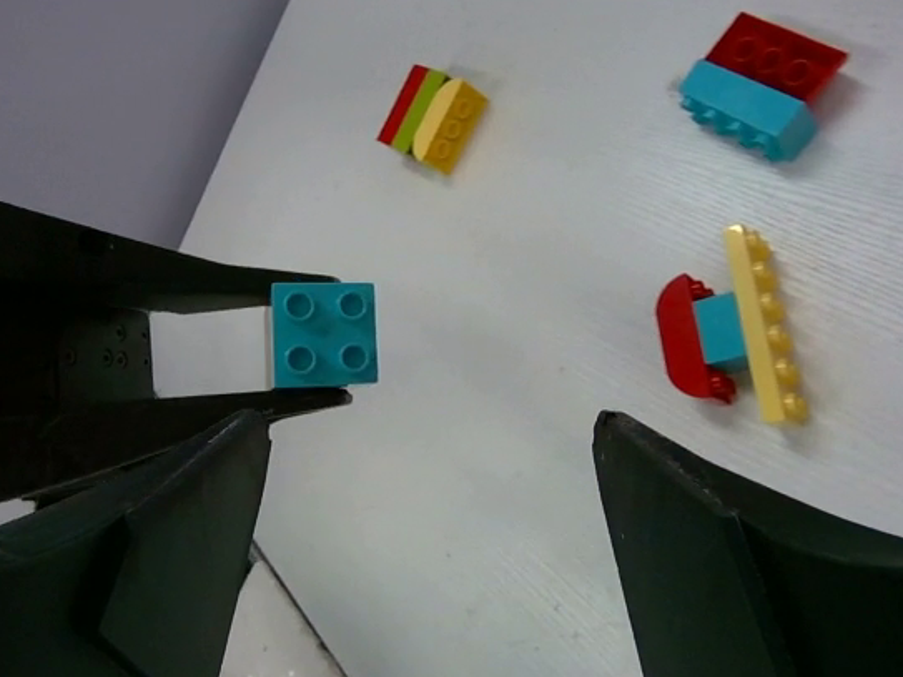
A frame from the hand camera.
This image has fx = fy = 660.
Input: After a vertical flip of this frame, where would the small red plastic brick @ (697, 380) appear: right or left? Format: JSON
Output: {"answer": "right"}
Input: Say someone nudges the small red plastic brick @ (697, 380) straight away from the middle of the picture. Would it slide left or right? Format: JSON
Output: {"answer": "right"}
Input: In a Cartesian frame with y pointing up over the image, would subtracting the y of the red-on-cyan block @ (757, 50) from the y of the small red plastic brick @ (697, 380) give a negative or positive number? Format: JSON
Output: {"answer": "negative"}
